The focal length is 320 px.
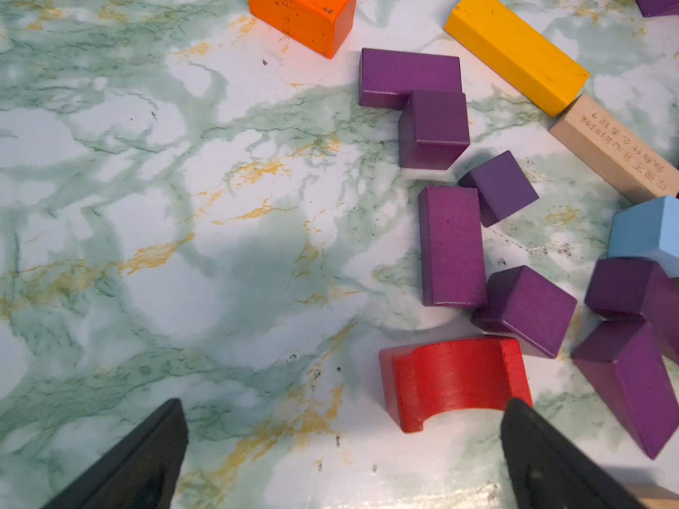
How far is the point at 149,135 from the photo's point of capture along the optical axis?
0.176 metres

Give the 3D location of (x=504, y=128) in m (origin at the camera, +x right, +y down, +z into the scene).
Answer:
(0.104, -0.075, 0.201)

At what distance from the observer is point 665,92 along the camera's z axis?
0.722ft

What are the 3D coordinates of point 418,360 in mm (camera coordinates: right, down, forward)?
(37, 46, 154)

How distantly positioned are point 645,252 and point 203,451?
240 millimetres

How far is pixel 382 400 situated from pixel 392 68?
0.170 m

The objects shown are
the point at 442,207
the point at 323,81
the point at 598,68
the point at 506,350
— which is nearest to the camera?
the point at 506,350

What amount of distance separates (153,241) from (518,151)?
0.216 meters

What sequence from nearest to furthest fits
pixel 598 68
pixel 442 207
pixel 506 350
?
1. pixel 506 350
2. pixel 442 207
3. pixel 598 68

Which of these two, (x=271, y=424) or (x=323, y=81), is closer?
(x=271, y=424)

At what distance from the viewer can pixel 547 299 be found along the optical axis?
0.153 metres

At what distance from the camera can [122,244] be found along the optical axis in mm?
165

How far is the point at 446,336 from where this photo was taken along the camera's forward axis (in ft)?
0.569

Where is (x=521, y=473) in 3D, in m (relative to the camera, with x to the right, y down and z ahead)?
(0.048, 0.054, 0.090)

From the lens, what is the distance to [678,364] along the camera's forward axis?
183mm

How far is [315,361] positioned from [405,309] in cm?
5.3

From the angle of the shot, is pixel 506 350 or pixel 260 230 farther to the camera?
pixel 260 230

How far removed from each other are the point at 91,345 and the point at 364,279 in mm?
136

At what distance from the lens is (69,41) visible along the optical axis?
0.180 m

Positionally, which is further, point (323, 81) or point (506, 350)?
point (323, 81)

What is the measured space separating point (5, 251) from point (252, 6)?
0.596 ft

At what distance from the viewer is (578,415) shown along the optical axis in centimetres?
17.4

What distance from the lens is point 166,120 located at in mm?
178
